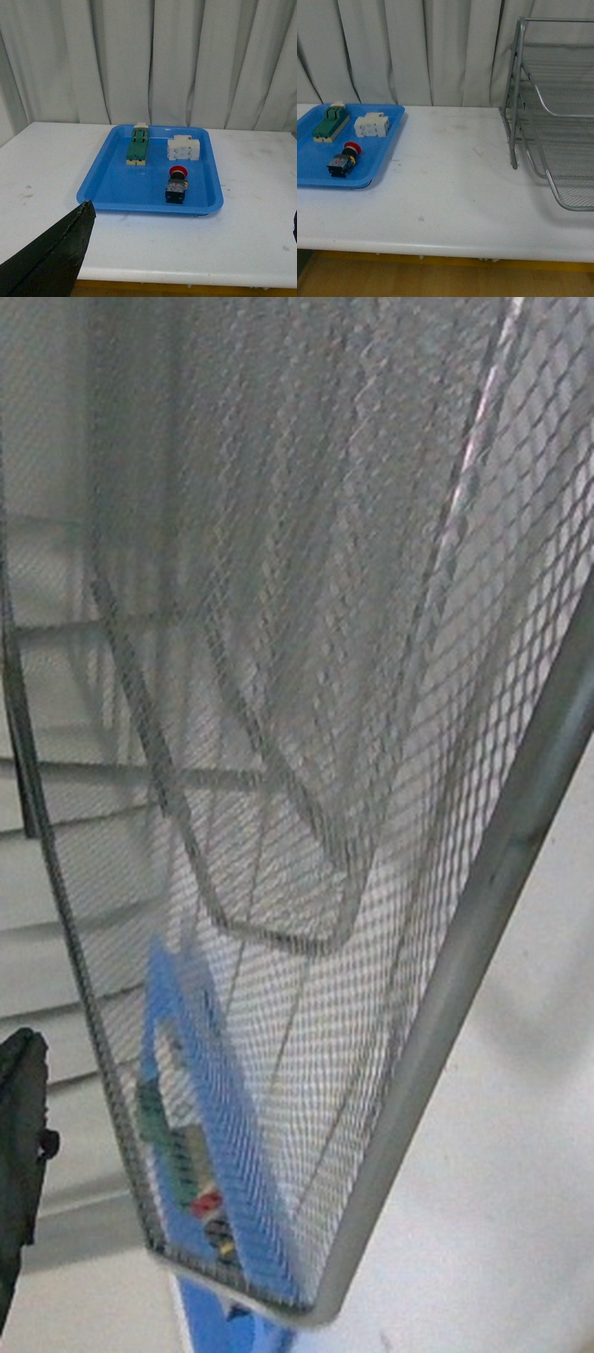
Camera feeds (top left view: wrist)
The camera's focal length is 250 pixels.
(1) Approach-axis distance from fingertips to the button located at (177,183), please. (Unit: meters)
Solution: It's 0.302 meters.
